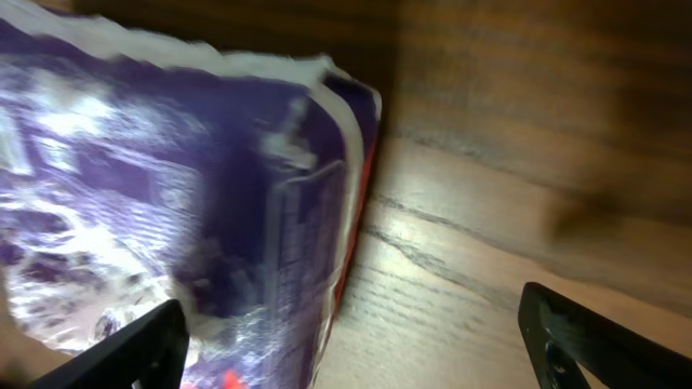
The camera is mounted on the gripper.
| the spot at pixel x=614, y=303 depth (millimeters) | 107 |
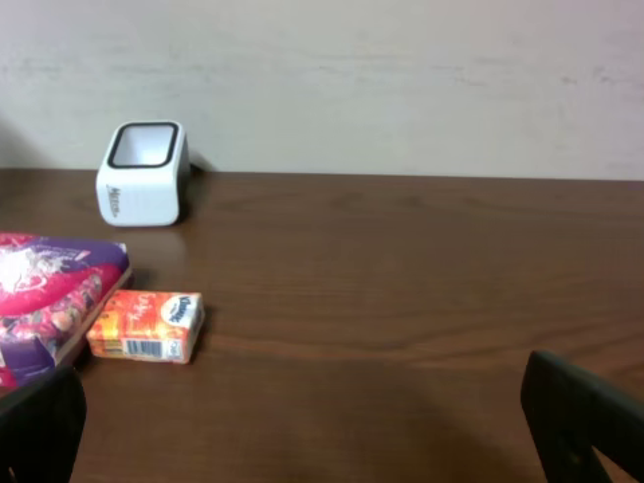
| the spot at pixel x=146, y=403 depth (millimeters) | 280 |
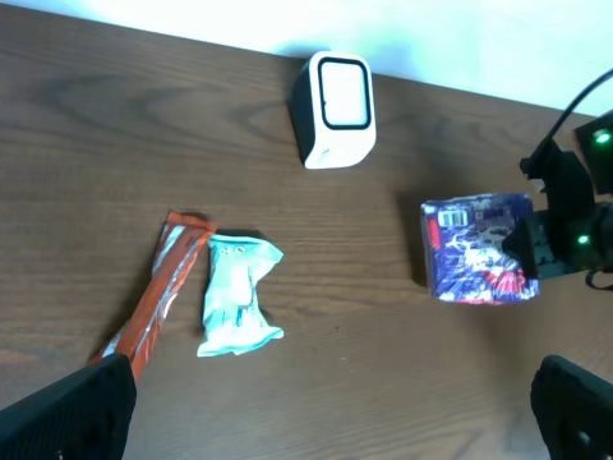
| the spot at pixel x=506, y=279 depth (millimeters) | 457 |
